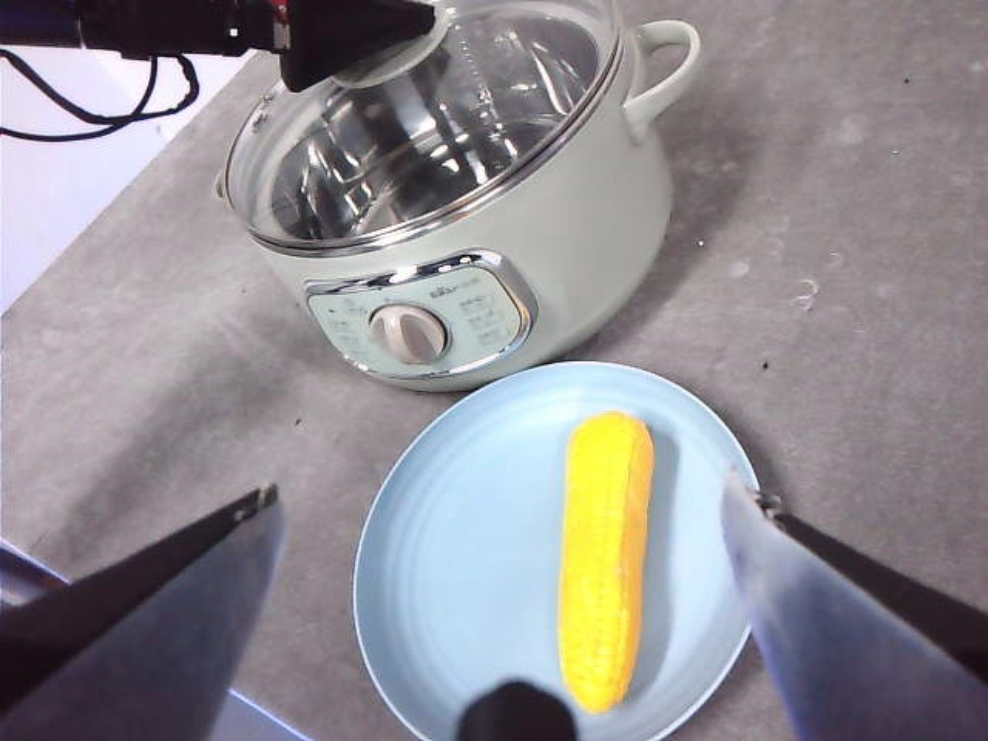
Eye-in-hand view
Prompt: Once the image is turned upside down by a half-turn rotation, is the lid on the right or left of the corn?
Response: right

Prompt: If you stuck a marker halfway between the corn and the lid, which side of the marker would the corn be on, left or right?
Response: right

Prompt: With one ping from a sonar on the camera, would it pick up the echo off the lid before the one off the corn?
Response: no

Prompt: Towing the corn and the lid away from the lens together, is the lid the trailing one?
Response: no

